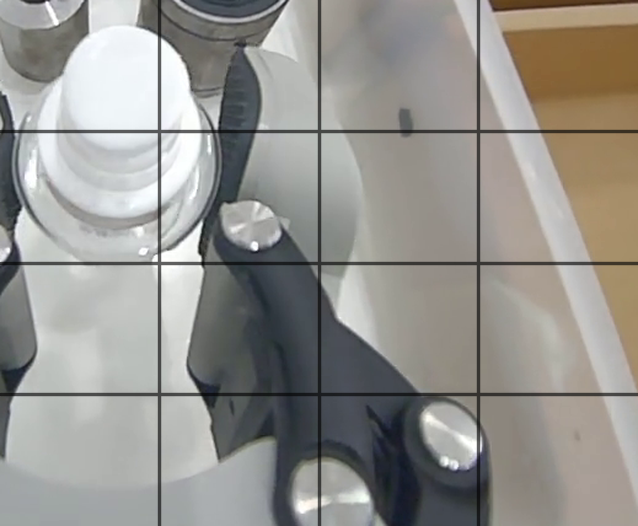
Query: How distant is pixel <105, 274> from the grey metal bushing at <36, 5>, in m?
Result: The 3D distance between the grey metal bushing at <36, 5> and pixel <105, 274> comes to 0.105m.
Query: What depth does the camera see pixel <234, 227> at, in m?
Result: Measured from the camera, pixel <234, 227> is 0.092m away.
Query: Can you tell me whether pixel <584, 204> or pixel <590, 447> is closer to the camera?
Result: In the comparison between pixel <584, 204> and pixel <590, 447>, the closer to the camera is pixel <590, 447>.
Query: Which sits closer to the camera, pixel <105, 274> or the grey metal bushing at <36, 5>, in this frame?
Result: Comparing pixel <105, 274> and the grey metal bushing at <36, 5>, the smaller distance from the camera belongs to the grey metal bushing at <36, 5>.
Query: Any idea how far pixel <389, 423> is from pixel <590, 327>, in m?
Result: From pixel <389, 423> to pixel <590, 327> it is 0.097m.
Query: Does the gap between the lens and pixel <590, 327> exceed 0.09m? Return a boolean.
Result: True
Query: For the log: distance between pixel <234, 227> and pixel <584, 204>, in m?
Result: A straight line from pixel <234, 227> to pixel <584, 204> would be 0.232m long.
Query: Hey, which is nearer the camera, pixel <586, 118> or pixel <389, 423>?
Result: Of pixel <586, 118> and pixel <389, 423>, the shallower in depth is pixel <389, 423>.
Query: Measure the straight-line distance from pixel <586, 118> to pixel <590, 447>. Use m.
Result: Measured point to point, pixel <586, 118> and pixel <590, 447> are 0.171m apart.
